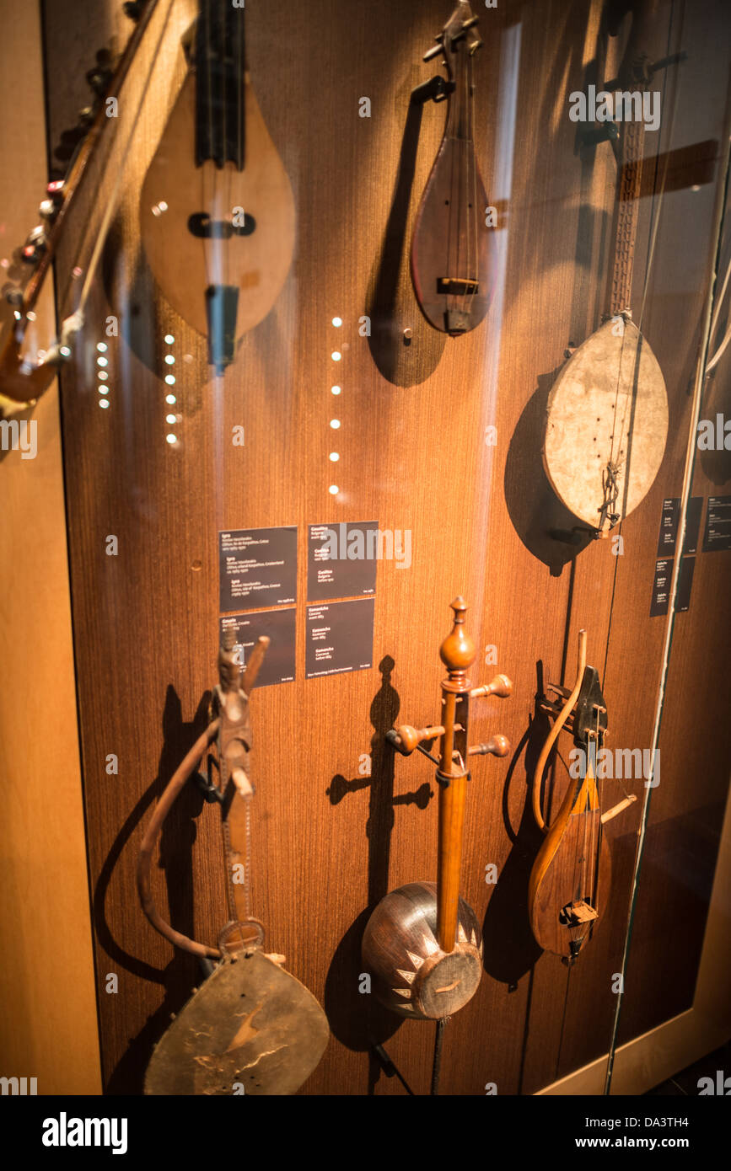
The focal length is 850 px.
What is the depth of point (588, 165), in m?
1.51
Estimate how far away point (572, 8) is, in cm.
144.3
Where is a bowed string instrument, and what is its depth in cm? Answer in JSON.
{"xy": [436, 913], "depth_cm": 149.8}
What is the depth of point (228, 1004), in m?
1.28
